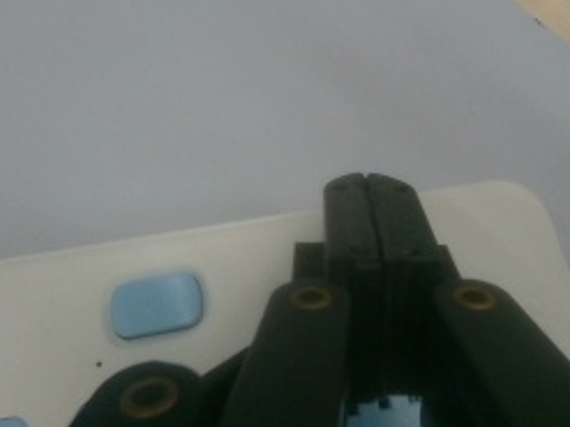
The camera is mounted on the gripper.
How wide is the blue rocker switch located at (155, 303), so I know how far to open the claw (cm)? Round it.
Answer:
1 centimetre
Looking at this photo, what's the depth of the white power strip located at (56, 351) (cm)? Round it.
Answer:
10 centimetres
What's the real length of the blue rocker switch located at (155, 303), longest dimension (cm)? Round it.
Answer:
2 centimetres
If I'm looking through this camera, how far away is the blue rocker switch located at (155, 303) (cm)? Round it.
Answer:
10 centimetres
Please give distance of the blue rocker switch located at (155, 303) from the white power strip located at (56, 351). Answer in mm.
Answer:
21 millimetres
